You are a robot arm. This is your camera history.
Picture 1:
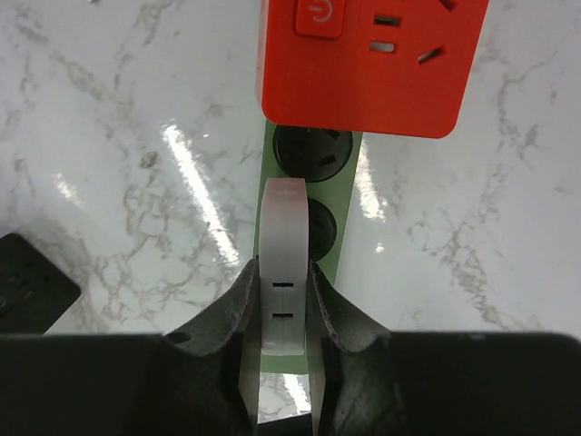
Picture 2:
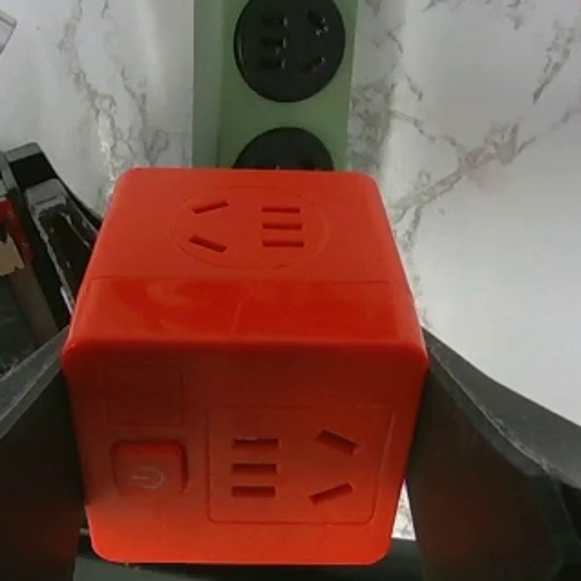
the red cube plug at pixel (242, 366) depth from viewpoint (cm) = 11.2
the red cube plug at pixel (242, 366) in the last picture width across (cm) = 5.7
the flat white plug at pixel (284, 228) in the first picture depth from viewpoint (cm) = 12.2
